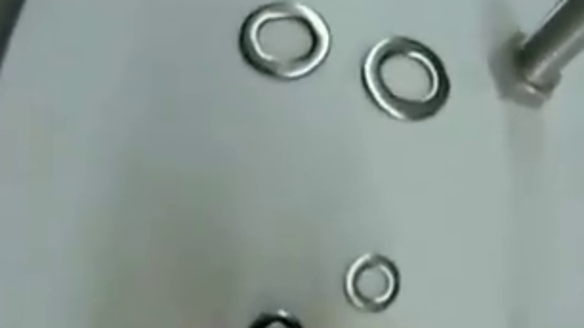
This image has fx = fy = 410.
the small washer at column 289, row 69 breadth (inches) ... 1.3
